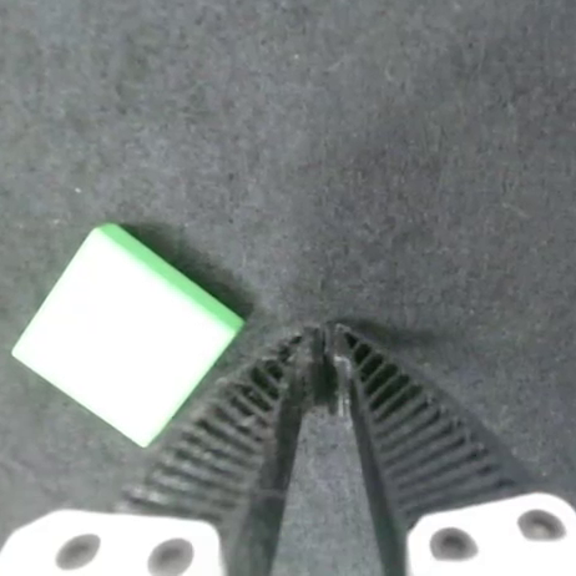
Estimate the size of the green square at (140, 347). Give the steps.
Actual span: about 3.5 cm
Opposite edges: (56, 284), (194, 387)
Apparent span = sqrt((194 - 56)^2 + (387 - 284)^2) = 172 px
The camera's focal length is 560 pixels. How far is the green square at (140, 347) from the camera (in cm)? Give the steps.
Depth = focal length * actual span / apparent span = 560 * 3.5 / 172 = 11.4 cm
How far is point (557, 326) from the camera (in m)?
0.121
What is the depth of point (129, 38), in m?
0.114
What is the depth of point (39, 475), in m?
0.136
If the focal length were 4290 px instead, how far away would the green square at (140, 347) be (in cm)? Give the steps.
Depth = focal length * actual span / apparent span = 4290 * 3.5 / 172 = 87.3 cm
